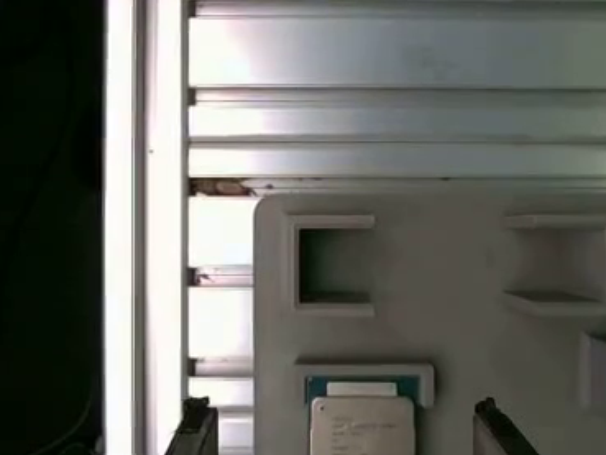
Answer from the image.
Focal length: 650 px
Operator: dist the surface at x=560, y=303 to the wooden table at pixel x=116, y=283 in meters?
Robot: I don't see any wooden table in this image.
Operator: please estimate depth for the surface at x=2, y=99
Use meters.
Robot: 1.090 m
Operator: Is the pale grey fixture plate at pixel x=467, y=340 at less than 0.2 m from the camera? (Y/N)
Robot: N
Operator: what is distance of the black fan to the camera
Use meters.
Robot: No black fan in view, so I can't say.
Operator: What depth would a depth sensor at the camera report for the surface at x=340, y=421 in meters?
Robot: 0.269 m
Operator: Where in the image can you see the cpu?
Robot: x=363, y=442
